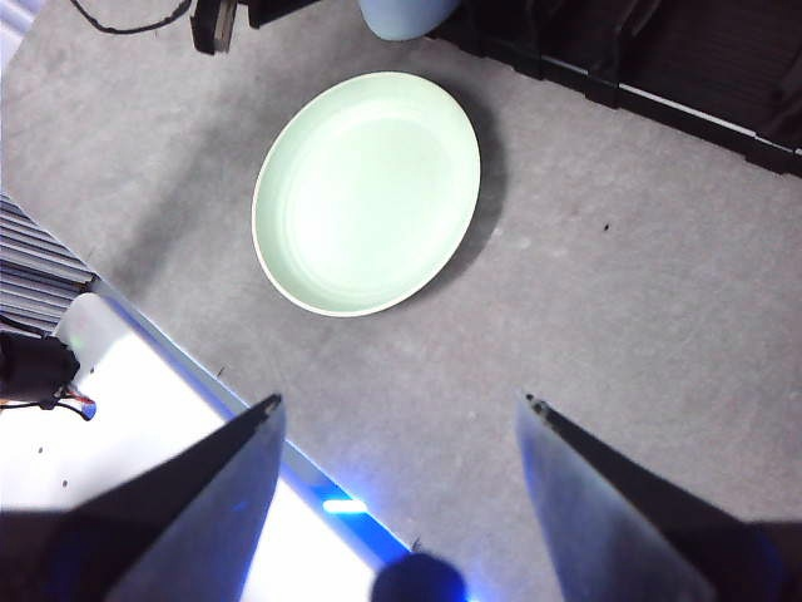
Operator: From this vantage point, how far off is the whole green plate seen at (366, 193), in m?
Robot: 0.463
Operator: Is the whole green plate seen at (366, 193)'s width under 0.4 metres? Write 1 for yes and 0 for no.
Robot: 1
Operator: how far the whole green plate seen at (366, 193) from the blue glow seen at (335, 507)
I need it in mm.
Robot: 244
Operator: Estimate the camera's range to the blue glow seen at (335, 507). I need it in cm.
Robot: 41.4
